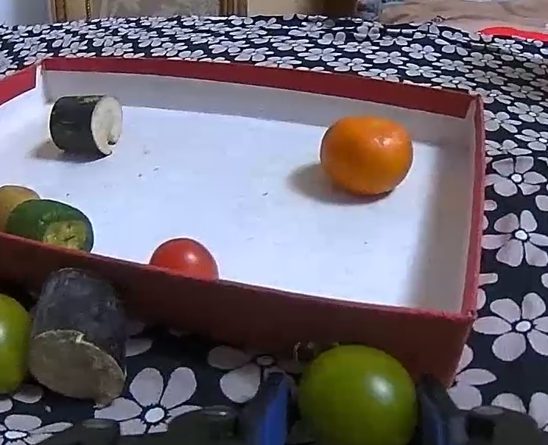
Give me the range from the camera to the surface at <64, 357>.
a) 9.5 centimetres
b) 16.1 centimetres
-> b)
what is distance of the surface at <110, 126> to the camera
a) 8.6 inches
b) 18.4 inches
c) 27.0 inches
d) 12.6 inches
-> d)
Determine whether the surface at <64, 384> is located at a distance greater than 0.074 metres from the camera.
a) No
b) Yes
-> b)
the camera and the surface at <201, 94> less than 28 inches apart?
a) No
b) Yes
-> b)
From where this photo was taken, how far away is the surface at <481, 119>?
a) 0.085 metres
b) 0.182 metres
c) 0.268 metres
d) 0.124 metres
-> c)
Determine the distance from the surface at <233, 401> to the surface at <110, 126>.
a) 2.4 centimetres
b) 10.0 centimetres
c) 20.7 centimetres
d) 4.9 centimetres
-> c)
